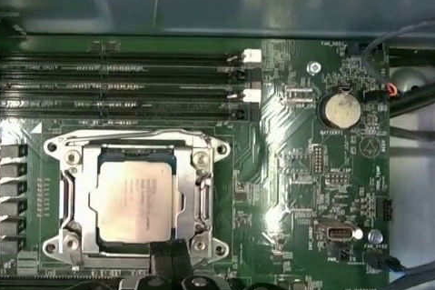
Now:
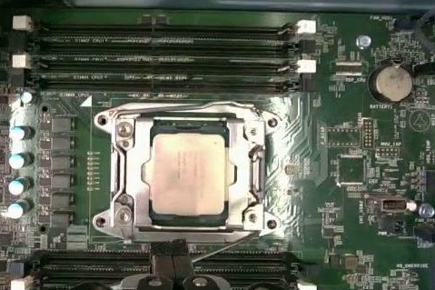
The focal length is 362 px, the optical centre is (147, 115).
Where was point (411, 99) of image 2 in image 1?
[362, 125]
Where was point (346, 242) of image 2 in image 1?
[295, 268]
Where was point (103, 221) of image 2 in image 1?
[52, 247]
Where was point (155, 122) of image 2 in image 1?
[103, 149]
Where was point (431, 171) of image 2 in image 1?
[380, 197]
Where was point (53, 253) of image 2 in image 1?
[3, 279]
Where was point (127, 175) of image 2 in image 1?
[75, 202]
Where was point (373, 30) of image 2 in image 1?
[324, 56]
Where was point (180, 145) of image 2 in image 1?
[127, 173]
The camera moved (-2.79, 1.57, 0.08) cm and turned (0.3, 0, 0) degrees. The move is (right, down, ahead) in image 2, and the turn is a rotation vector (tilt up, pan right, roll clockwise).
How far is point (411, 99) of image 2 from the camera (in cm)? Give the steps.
Match in image 1: (362, 125)
Lens distortion: small
With the camera's turn undone = (362, 125) rotated by (-0.3, 0, 0) degrees = (362, 127)
Shift in x = 362 − 411 = -49 px
Pixels from centre = 362 − 147 = 215 px
Depth = (focal length × move right − pixels from centre × move ahead) ÷ shift = (362 × (-2.79) − 215 × 0.08) ÷ (-49) = (-1009.98 − 17.2) ÷ (-49) = -1027.18 ÷ (-49) = 21.0 cm
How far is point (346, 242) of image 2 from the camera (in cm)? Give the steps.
Match in image 1: (295, 268)
Lens distortion: small
With the camera's turn undone = (295, 268) rotated by (-0.3, 0, 0) degrees = (295, 270)
Shift in x = 295 − 346 = -51 px
Pixels from centre = 295 − 147 = 148 px
Depth = (focal length × move right − pixels from centre × move ahead) ÷ shift = (362 × (-2.79) − 148 × 0.08) ÷ (-51) = (-1009.98 − 11.84) ÷ (-51) = -1021.82 ÷ (-51) = 20.0 cm
